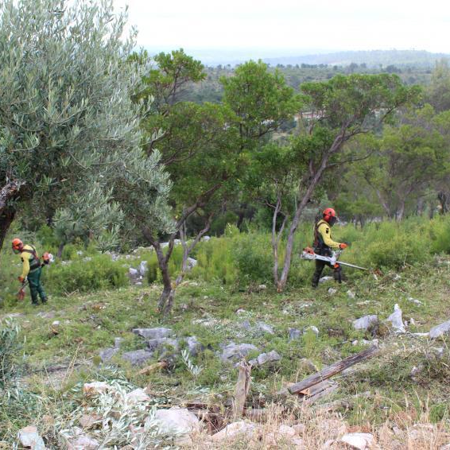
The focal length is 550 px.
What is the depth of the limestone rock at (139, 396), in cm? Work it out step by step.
Opposite edges: (126, 399), (149, 395)
Real span ≈ 24.6 cm
Apparent span = √((149 − 126)² + (399 − 395)²) = 23 px
Depth = focal length × real span / apparent span = 550 × 24.6 / 23 = 588.3 cm
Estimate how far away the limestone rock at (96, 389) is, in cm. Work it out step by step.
Opposite edges: (82, 389), (110, 385)
Real span ≈ 28.8 cm
Apparent span = √((110 − 82)² + (389 − 385)²) = 28 px
Depth = focal length × real span / apparent span = 550 × 28.8 / 28 = 565.7 cm
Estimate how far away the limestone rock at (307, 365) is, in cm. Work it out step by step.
Opposite edges: (298, 362), (319, 369)
Real span ≈ 28.8 cm
Apparent span = √((319 − 298)² + (369 − 362)²) = 22 px
Depth = focal length × real span / apparent span = 550 × 28.8 / 22 = 720.0 cm
